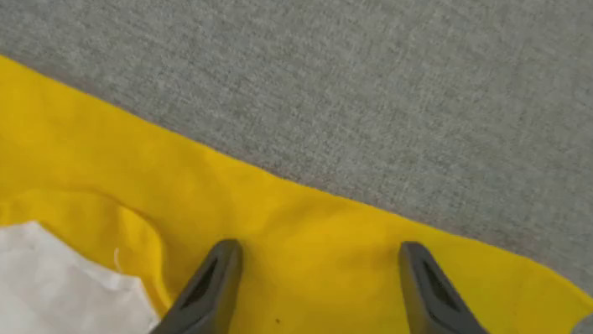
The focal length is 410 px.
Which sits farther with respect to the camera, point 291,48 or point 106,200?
point 291,48

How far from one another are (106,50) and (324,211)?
0.07 metres

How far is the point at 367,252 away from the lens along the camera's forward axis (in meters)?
0.11

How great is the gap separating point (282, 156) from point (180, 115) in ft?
0.09

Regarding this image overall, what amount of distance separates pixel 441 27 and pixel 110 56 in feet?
0.33

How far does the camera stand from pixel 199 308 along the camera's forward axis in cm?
8.3

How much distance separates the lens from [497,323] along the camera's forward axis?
0.11 metres

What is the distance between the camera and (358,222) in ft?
0.36

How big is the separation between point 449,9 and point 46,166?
12.7 centimetres

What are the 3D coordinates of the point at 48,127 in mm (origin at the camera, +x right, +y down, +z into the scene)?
(-58, -9, 101)

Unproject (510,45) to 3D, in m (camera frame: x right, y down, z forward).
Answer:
(0.072, -0.041, 0.139)

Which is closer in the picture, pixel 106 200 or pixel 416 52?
pixel 106 200

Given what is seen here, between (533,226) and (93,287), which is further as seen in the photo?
(533,226)

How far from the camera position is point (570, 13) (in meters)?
0.15

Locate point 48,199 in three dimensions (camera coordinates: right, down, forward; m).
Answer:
(-0.057, 0.008, 0.097)

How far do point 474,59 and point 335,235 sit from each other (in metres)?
0.08

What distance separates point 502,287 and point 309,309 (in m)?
0.06

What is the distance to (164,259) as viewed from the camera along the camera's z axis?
98 millimetres

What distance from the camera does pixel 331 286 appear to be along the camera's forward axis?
10.6 centimetres

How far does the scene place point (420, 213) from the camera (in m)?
0.12

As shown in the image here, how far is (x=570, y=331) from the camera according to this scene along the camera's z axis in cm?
11.7
